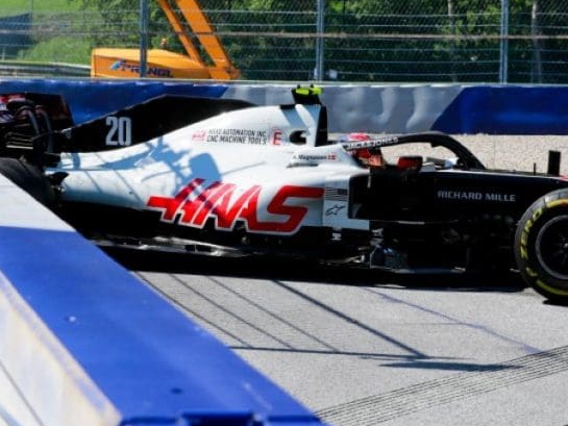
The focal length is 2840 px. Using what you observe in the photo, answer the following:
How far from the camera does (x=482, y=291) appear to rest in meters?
18.1

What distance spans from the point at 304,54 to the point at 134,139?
21.6 meters

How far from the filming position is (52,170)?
1984cm

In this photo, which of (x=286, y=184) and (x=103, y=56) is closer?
(x=286, y=184)

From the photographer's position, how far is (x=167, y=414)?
4.32 metres

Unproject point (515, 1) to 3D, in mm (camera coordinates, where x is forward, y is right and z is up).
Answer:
(39172, 3201, 2928)

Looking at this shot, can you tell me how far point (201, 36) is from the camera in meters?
43.2

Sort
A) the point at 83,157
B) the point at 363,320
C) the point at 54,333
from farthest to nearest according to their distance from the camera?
1. the point at 83,157
2. the point at 363,320
3. the point at 54,333

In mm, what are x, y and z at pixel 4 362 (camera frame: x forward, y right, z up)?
(5963, -585, -314)

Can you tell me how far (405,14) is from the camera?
134 ft

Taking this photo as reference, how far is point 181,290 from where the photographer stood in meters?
17.4

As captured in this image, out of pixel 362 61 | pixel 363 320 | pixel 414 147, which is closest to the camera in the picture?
pixel 363 320

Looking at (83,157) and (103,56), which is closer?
(83,157)

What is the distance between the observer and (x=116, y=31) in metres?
41.5

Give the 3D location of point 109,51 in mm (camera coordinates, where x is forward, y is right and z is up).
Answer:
(43988, -2691, 2499)

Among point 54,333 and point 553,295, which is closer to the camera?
point 54,333

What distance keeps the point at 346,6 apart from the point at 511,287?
21778mm

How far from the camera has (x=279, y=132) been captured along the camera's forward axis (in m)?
19.1

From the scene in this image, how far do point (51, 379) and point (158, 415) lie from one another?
32.9 inches

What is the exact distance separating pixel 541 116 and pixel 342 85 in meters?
2.58

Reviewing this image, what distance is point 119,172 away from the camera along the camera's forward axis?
19.3 m

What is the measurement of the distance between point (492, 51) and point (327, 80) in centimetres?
256

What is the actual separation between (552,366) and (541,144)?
797 inches
